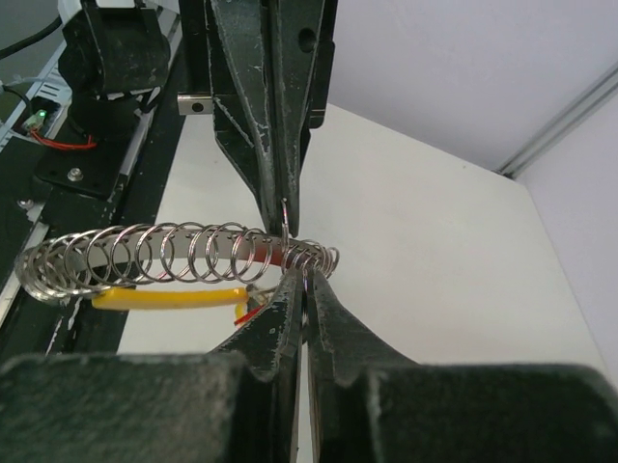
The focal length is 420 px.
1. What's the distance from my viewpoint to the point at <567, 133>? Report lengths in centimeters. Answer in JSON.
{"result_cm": 82.5}
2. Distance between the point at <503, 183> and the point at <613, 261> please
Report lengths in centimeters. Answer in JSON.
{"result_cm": 24.9}
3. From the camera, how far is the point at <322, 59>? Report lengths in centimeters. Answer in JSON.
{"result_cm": 20.3}
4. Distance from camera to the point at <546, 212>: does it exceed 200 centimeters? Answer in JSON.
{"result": false}
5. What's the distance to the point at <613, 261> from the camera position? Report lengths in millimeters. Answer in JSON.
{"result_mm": 678}
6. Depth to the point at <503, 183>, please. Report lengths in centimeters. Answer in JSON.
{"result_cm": 84.9}
